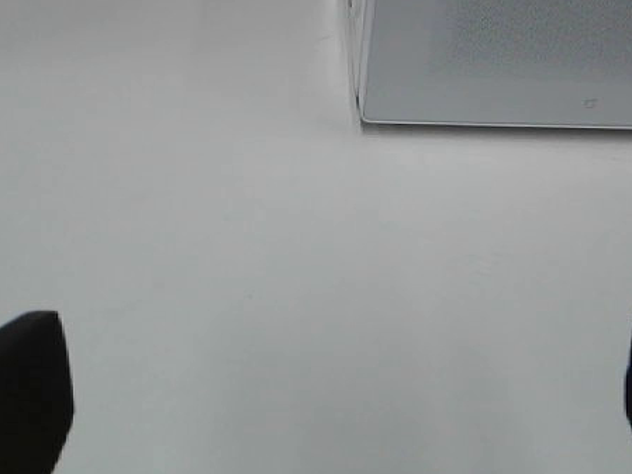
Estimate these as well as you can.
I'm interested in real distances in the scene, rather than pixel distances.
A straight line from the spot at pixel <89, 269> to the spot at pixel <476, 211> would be 10.4 inches long.
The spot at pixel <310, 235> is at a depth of 18.8 inches.
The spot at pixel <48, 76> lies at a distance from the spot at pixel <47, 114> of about 1.8 inches.
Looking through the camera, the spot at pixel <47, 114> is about 21.4 inches away.
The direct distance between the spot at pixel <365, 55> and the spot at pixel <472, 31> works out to 3.0 inches.
